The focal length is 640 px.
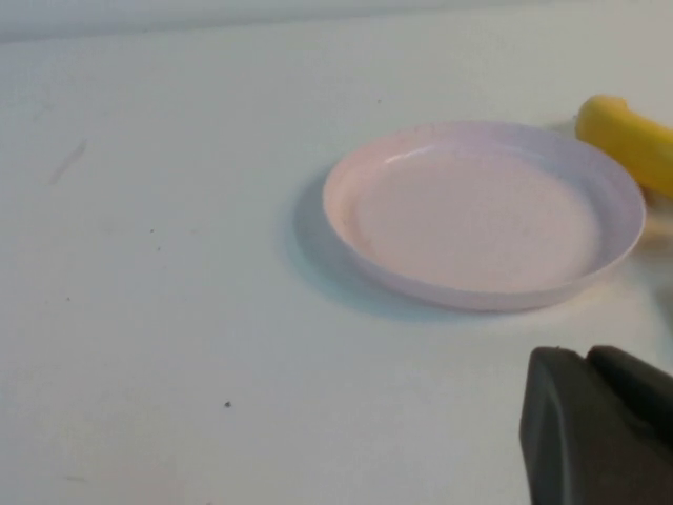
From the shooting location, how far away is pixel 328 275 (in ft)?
1.192

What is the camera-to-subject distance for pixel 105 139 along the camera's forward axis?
19.74 inches

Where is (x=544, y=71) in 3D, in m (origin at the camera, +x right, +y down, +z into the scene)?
(0.189, -0.175, 0.575)

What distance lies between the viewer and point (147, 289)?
0.358 meters

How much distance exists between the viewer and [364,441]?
0.275 m

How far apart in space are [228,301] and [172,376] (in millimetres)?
57

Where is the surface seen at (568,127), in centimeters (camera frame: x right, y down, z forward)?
(18.0, -10.6, 49.1)

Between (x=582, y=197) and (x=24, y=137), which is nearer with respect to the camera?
(x=582, y=197)

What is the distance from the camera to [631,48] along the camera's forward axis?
0.611 metres

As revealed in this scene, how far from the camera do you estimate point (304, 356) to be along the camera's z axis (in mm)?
315

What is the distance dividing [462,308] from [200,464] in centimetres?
14.9

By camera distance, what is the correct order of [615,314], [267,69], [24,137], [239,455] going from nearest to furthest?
[239,455] → [615,314] → [24,137] → [267,69]

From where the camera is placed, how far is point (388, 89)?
557 mm

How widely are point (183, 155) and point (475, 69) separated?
0.916ft

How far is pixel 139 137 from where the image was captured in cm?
50.3

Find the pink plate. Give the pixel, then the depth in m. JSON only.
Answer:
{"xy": [484, 216], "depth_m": 0.396}

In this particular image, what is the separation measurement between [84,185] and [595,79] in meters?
0.429

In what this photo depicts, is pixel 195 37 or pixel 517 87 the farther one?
pixel 195 37
